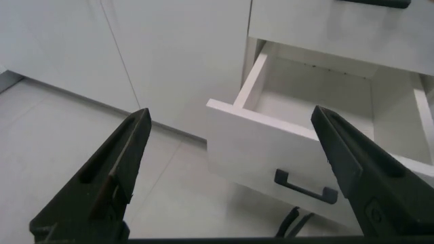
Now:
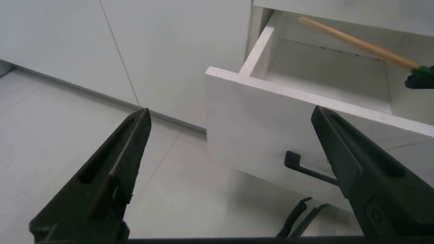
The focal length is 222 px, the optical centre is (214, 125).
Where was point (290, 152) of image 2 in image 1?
[279, 170]
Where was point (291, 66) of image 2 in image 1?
[284, 85]
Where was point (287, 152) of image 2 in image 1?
[277, 170]
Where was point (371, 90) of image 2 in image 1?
[356, 108]
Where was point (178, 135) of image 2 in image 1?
[180, 144]
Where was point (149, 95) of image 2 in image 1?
[153, 108]
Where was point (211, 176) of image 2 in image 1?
[210, 184]
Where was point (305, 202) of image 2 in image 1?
[297, 209]
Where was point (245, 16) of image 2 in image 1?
[242, 45]
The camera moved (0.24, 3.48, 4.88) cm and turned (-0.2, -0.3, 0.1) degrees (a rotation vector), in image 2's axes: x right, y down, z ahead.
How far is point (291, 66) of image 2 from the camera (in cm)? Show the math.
In image 1: (284, 85)
Lens distortion: small
Corrected for the turn = (284, 85) rotated by (0.2, 0.3, -0.1) degrees = (285, 84)
Shift in y = 84 − 66 = 18 px
Pixels from centre = 84 − 125 = -41 px
Depth = (focal length × move down − pixels from centre × move ahead) ÷ shift = (222 × 3.48 − (-41) × 4.88) ÷ 18 = (772.56 − (-200.08)) ÷ 18 = 972.64 ÷ 18 = 54.0 cm
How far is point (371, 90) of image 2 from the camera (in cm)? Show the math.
In image 1: (356, 108)
Lens distortion: small
Corrected for the turn = (356, 108) rotated by (0.2, 0.3, -0.1) degrees = (358, 107)
Shift in y = 107 − 90 = 17 px
Pixels from centre = 107 − 125 = -18 px
Depth = (focal length × move down − pixels from centre × move ahead) ÷ shift = (222 × 3.48 − (-18) × 4.88) ÷ 17 = (772.56 − (-87.84)) ÷ 17 = 860.4 ÷ 17 = 50.6 cm
